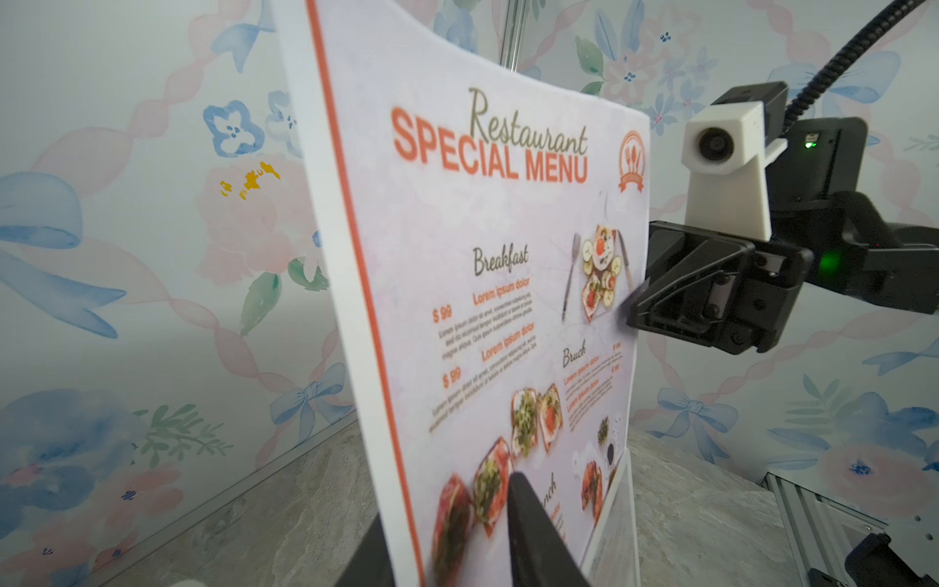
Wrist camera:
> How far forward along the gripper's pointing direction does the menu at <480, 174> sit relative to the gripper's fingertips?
28 mm
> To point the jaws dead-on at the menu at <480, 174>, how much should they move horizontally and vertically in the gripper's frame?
5 mm right, 77 mm up
